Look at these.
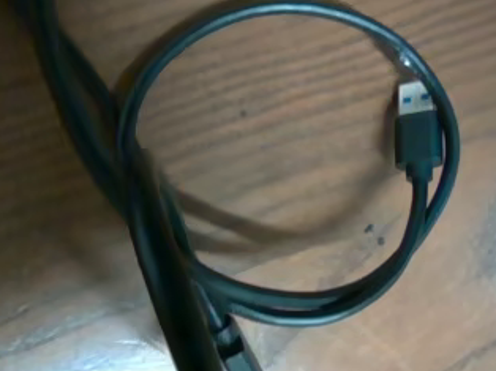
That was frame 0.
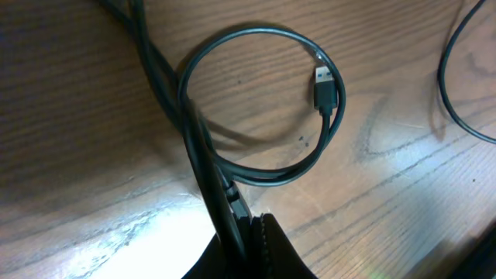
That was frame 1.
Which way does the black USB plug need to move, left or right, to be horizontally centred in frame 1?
left
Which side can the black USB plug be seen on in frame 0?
right
